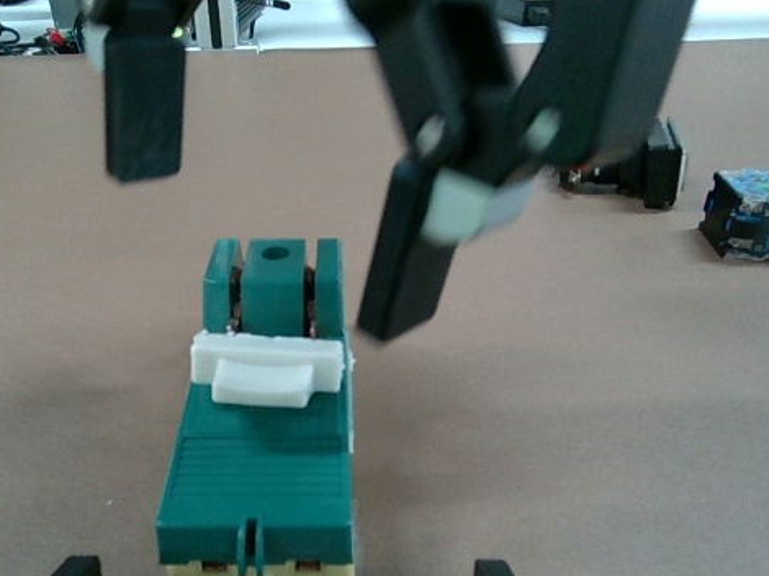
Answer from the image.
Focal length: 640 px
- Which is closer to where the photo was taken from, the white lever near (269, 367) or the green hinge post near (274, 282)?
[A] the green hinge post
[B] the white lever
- [B] the white lever
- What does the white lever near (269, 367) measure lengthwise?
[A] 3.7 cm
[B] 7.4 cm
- [A] 3.7 cm
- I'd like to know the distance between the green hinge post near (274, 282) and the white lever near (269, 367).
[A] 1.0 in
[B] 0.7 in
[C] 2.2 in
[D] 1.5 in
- [D] 1.5 in
